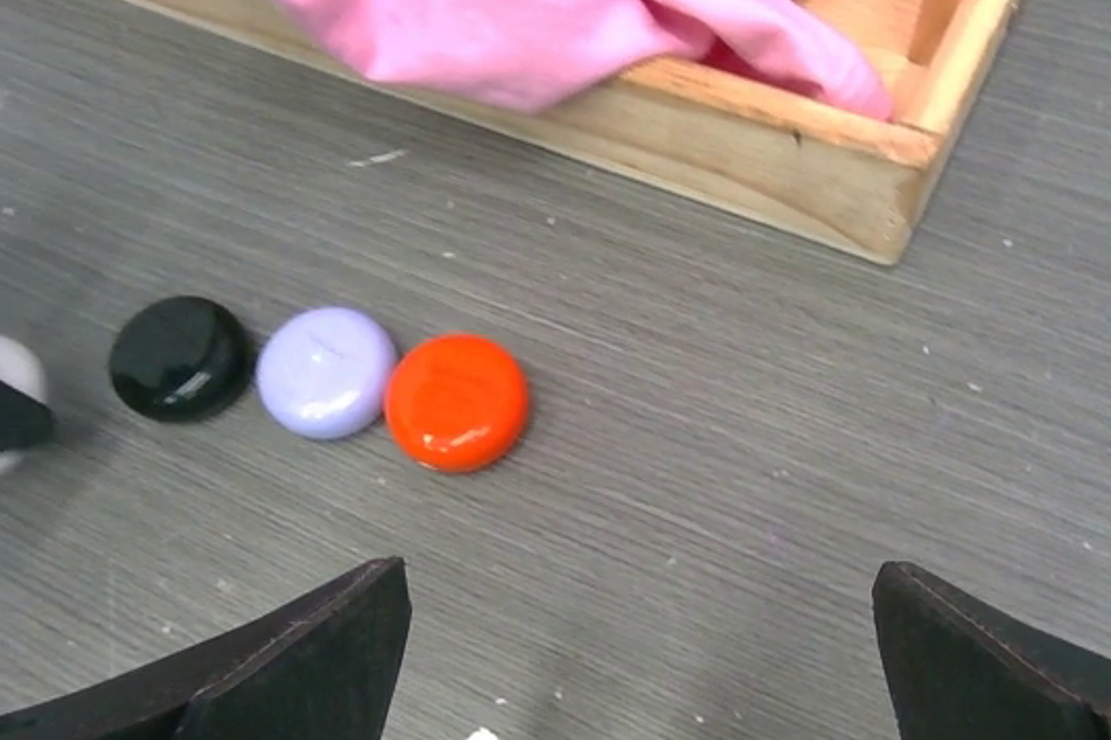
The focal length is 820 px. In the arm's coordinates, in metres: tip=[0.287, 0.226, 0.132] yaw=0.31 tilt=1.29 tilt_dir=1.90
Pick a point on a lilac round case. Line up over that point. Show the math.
Lilac round case: at (325, 366)
Going straight down, the gripper lands at: (668, 688)
Offset right in the image ≈ -0.116 m
Offset up in the image ≈ 0.106 m
Image right, in the arm's axes = (cos(yaw), sin(yaw)) = (cos(0.31), sin(0.31)) = (0.952, 0.305)
Image up, in the arm's axes = (-sin(yaw), cos(yaw)) = (-0.305, 0.952)
Move = offset right · image right + offset up · image up = -0.116 · (0.952, 0.305) + 0.106 · (-0.305, 0.952) = (-0.143, 0.066) m
Goal = tip + move = (0.287, 0.226) + (-0.143, 0.066) = (0.144, 0.292) m
Distance to move = √((-0.143)² + 0.066²) = 0.157 m
Lined up before moving (within 0.02 m)? 0.157 ≥ 0.02, so no
